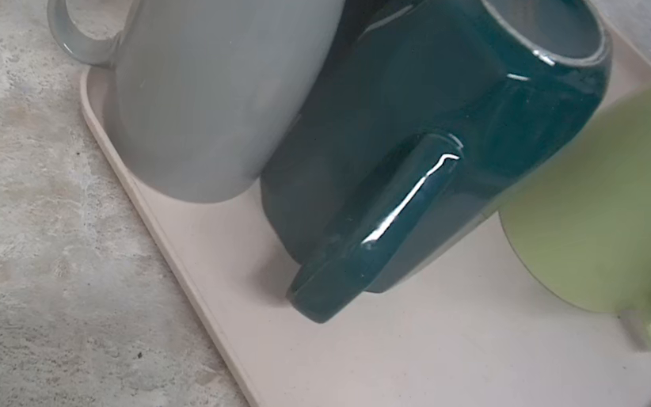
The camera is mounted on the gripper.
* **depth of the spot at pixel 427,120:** 7.4in
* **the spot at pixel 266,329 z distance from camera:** 8.7in
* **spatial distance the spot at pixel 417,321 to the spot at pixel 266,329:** 2.9in
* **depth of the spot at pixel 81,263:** 7.7in
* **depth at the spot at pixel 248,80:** 7.4in
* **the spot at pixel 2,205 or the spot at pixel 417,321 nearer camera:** the spot at pixel 2,205
